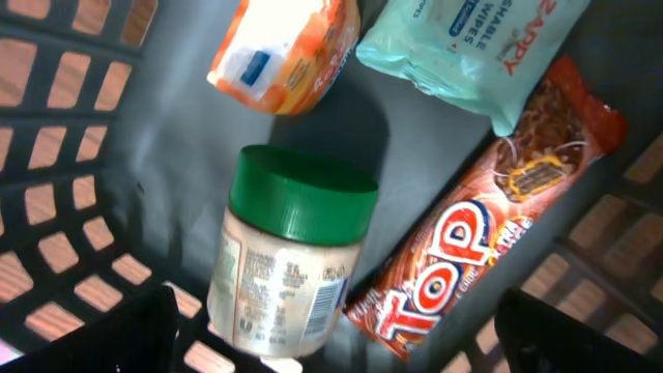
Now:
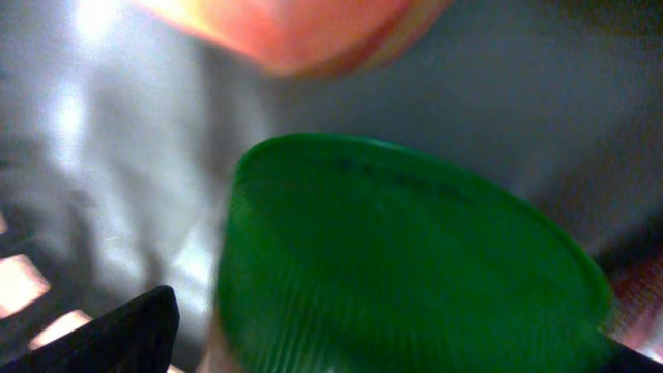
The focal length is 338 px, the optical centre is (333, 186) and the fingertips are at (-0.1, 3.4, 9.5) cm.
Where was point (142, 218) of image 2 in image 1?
[175, 201]
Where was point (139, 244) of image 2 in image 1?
[171, 218]
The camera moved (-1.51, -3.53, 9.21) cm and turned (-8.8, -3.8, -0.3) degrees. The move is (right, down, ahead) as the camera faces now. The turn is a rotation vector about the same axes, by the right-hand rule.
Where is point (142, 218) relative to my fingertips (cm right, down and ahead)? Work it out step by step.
In image 1: (175, 201)
Lens distortion: small
With the camera's turn undone = (175, 201) rotated by (8.8, 3.8, 0.3) degrees = (201, 148)
Parallax in y = 148 − 218 = -70 px
Pixels from centre = 148 − 186 = -38 px
Depth = (focal length × move down − pixels from centre × move ahead) / parallax = (338 × (-3.53) − (-38) × 9.21) / (-70) = (-1193.14 − (-349.98)) / (-70) = -843.16 / (-70) = 12.0 cm
Right of the camera = (x − centre x) × depth / focal length = (142 − 333) × 12.0 / 338 = -6.8 cm
Down from the camera = (y − centre y) × depth / focal length = (218 − 186) × 12.0 / 338 = 1.1 cm
From the fingertips = (right, down, depth) − fingertips = (-6.8, 1.1, 12.0) − (-0.1, 3.4, 9.5) = (-6.7, -2.3, 2.5) cm
Would the fingertips close on that exact spot? no
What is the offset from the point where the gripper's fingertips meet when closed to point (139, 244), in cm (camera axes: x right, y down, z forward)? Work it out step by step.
In image 1: (171, 218)
Lens distortion: small
With the camera's turn undone = (171, 218) rotated by (8.8, 3.8, 0.3) degrees = (198, 165)
Parallax in y = 165 − 244 = -79 px
Pixels from centre = 165 − 186 = -21 px
Depth = (focal length × move down − pixels from centre × move ahead) / parallax = (338 × (-3.53) − (-21) × 9.21) / (-79) = (-1193.14 − (-193.41)) / (-79) = -999.73 / (-79) = 12.7 cm
Right of the camera = (x − centre x) × depth / focal length = (139 − 333) × 12.7 / 338 = -7.3 cm
Down from the camera = (y − centre y) × depth / focal length = (244 − 186) × 12.7 / 338 = 2.2 cm
From the fingertips = (right, down, depth) − fingertips = (-7.3, 2.2, 12.7) − (-0.1, 3.4, 9.5) = (-7.2, -1.2, 3.2) cm
Would the fingertips close on that exact spot? no
